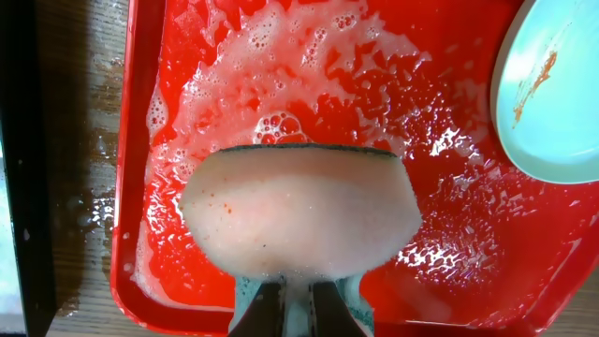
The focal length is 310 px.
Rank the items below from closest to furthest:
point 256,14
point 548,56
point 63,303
point 256,14 → point 548,56 → point 63,303

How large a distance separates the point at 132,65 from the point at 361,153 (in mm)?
136

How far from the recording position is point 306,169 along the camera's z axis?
7.8 cm

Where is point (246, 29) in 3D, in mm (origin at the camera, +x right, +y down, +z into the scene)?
(-31, -80, 172)

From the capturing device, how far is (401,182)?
8.8 cm

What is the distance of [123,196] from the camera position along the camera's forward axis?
0.184 m

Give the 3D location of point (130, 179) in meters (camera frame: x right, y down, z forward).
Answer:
(-0.104, 0.006, 0.185)

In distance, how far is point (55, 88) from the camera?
17.2 centimetres

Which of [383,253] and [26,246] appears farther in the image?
[26,246]

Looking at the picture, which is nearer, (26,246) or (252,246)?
(252,246)

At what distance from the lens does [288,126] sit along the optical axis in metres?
0.197

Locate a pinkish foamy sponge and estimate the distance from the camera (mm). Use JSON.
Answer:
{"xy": [299, 211], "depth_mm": 77}

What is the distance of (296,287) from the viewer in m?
0.076

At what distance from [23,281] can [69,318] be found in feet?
0.272

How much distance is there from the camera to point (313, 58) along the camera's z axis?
0.602 feet

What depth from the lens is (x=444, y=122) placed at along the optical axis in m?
0.214

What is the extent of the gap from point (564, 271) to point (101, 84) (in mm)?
417

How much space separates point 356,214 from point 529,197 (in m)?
0.248
